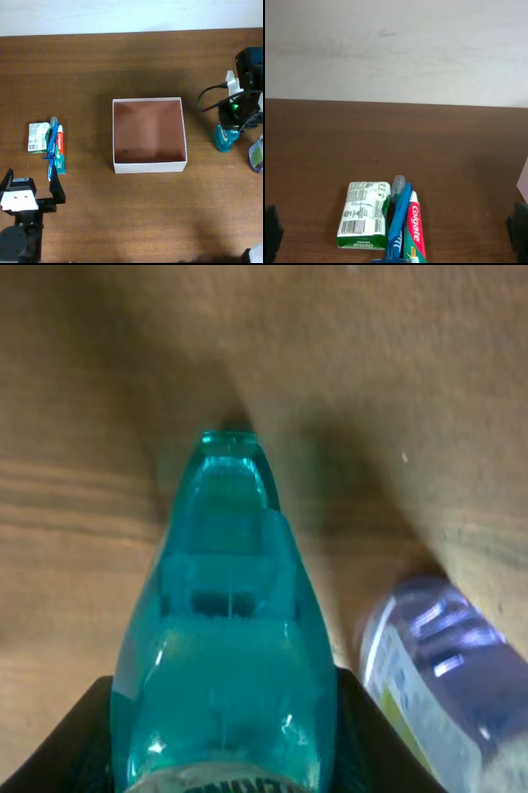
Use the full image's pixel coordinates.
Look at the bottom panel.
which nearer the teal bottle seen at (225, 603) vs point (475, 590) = the teal bottle seen at (225, 603)
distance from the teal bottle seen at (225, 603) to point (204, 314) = 13.4 centimetres
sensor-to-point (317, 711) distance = 7.5 centimetres
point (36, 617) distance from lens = 20.6 centimetres
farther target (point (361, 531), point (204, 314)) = point (361, 531)
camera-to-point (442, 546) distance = 21.5 centimetres
